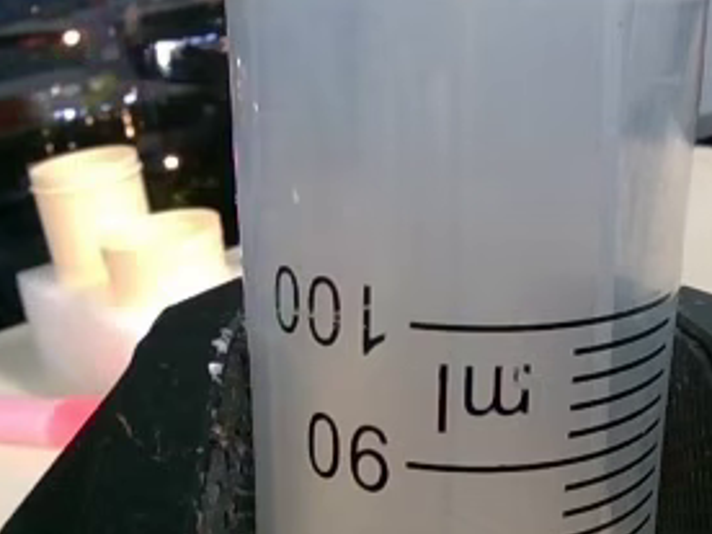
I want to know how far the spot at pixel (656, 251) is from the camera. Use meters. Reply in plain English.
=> Its depth is about 0.074 m.
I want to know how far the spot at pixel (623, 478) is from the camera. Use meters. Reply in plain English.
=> Its depth is about 0.076 m.
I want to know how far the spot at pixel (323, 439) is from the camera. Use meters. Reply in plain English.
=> Its depth is about 0.075 m.
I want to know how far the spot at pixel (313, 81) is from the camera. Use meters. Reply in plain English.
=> Its depth is about 0.070 m.
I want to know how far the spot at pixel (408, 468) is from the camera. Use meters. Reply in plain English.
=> Its depth is about 0.072 m.
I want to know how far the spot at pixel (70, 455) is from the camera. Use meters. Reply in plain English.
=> Its depth is about 0.070 m.
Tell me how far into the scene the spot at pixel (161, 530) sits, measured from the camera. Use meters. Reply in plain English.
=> Looks like 0.063 m.
